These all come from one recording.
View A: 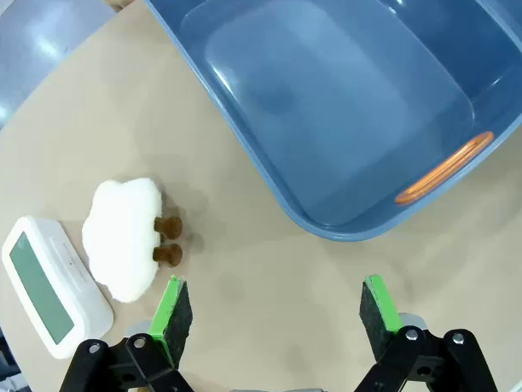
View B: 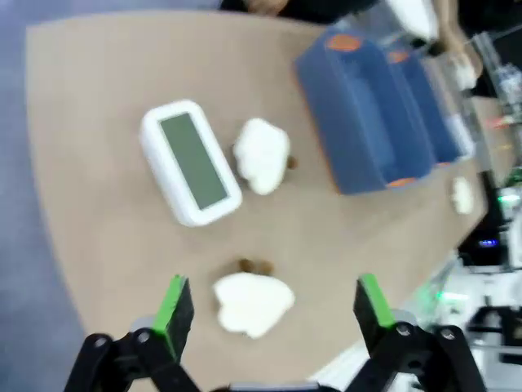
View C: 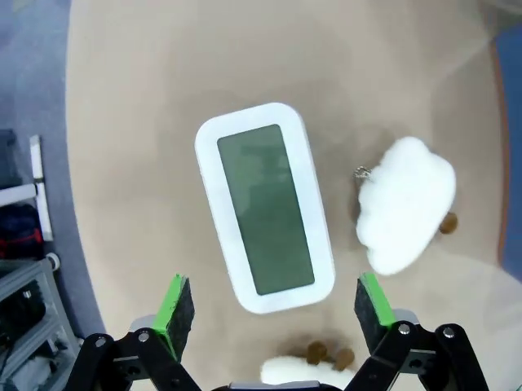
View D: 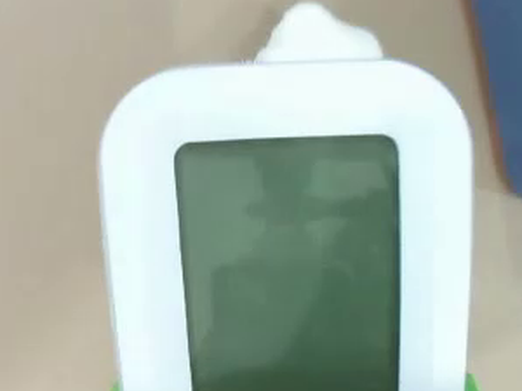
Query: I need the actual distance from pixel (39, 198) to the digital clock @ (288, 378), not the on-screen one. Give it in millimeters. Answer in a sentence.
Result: It's about 236 millimetres.
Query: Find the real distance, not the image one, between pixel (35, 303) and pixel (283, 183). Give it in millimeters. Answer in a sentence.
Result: It comes to 243 millimetres.
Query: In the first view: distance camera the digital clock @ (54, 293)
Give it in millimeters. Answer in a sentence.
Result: The depth is 222 millimetres.
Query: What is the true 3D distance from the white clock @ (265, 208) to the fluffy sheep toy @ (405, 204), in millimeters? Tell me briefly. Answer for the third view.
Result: Roughly 98 millimetres.
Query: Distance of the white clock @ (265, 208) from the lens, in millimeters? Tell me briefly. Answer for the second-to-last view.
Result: Looks like 186 millimetres.
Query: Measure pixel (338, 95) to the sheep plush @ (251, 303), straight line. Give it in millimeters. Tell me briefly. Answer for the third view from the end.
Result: Roughly 315 millimetres.
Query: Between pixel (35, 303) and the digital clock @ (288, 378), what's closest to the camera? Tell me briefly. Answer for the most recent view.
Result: The digital clock @ (288, 378), I think.
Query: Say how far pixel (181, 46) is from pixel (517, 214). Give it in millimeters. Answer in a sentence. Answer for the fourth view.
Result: I get 251 millimetres.
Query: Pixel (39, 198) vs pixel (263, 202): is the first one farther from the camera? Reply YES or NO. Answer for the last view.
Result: YES
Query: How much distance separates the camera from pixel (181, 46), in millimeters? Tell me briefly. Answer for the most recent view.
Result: Estimated at 337 millimetres.
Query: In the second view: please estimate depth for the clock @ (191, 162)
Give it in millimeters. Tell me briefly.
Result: Close to 317 millimetres.
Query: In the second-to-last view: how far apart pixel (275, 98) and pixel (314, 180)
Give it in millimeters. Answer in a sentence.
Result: It comes to 79 millimetres.
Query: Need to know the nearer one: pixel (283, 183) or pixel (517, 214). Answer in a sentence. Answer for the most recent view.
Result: That would be pixel (283, 183).
